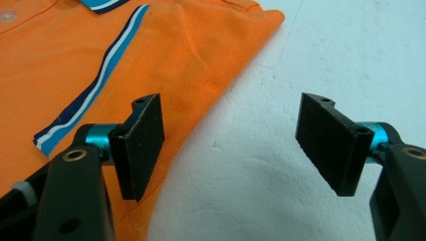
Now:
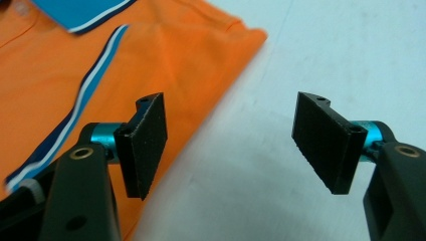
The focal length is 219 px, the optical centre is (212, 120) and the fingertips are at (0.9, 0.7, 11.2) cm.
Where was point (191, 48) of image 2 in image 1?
[212, 25]
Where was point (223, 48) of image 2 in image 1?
[243, 25]
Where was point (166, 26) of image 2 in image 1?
[187, 5]
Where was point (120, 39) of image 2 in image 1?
[142, 16]
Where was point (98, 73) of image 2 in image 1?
[122, 45]
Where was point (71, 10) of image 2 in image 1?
out of view
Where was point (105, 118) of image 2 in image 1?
[130, 86]
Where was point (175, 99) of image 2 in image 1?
[199, 68]
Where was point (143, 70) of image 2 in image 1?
[166, 44]
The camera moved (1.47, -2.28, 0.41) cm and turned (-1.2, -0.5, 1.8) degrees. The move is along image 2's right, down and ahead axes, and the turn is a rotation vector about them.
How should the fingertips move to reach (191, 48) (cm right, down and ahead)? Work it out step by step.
Match in image 1: (212, 25)
Lens distortion: small
Corrected for the turn = (212, 25) rotated by (1.2, 0.5, -1.8) degrees = (211, 20)
Disparity in y = 20 - 48 = -28 px
Pixels from centre = 20 - 120 = -100 px
Depth = (focal length * move down - pixels from centre * move ahead) / disparity = (219 * (-2.28) - (-100) * 0.41) / (-28) = (-499.32 - (-41)) / (-28) = -458.32 / (-28) = 16.4 cm
Right of the camera = (x - centre x) * depth / focal length = (191 - 212) * 16.4 / 219 = -1.6 cm
Down from the camera = (y - centre y) * depth / focal length = (48 - 120) * 16.4 / 219 = -5.4 cm
Offset = (right, down, depth) - fingertips = (-1.6, -5.4, 16.4) - (0.9, 0.7, 11.2) = (-2.5, -6.1, 5.2) cm
Would the fingertips close on that exact spot? no
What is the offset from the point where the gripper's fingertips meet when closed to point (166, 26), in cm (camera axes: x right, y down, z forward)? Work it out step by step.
Match in image 1: (187, 5)
Lens distortion: small
Corrected for the turn = (187, 5) rotated by (1.2, 0.5, -1.8) degrees = (185, 0)
Disparity in y = 0 - 26 = -26 px
Pixels from centre = 0 - 120 = -120 px
Depth = (focal length * move down - pixels from centre * move ahead) / disparity = (219 * (-2.28) - (-120) * 0.41) / (-26) = (-499.32 - (-49.2)) / (-26) = -450.12 / (-26) = 17.3 cm
Right of the camera = (x - centre x) * depth / focal length = (166 - 212) * 17.3 / 219 = -3.6 cm
Down from the camera = (y - centre y) * depth / focal length = (26 - 120) * 17.3 / 219 = -7.4 cm
Offset = (right, down, depth) - fingertips = (-3.6, -7.4, 17.3) - (0.9, 0.7, 11.2) = (-4.5, -8.1, 6.1) cm
Would the fingertips close on that exact spot? no
